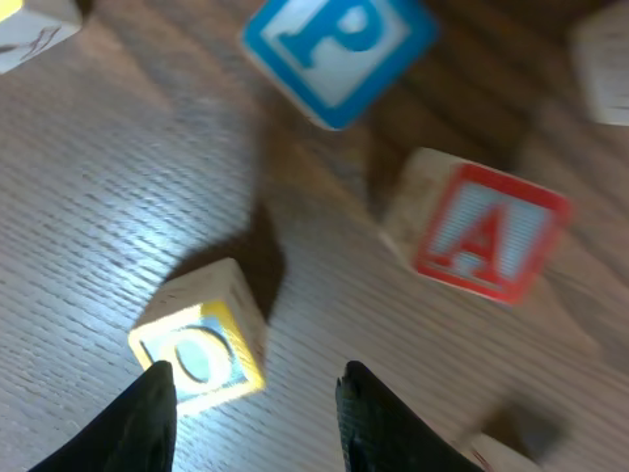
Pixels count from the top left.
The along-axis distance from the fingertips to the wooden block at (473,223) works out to 2.0cm.
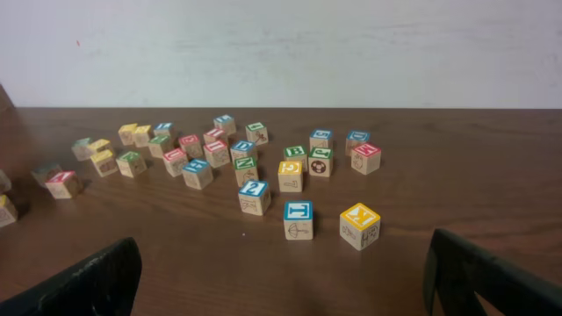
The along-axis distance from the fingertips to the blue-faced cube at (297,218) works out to 17.4cm.
